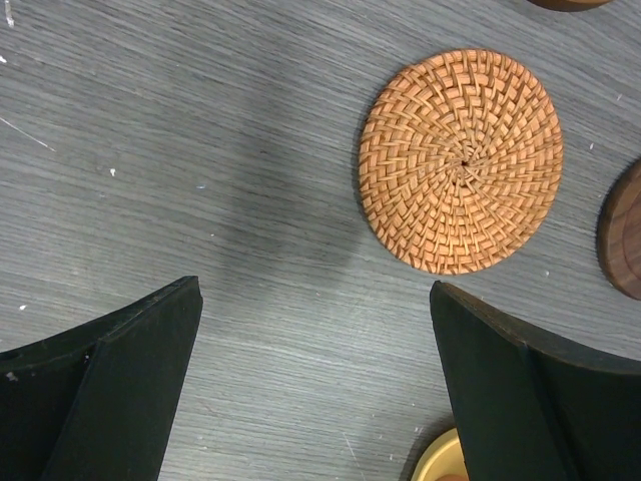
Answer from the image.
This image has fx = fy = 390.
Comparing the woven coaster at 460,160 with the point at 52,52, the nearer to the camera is the point at 52,52.
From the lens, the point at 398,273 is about 20.0 cm away.
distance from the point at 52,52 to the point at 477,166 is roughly 18.8 cm
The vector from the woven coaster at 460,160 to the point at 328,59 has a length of 7.7 cm.
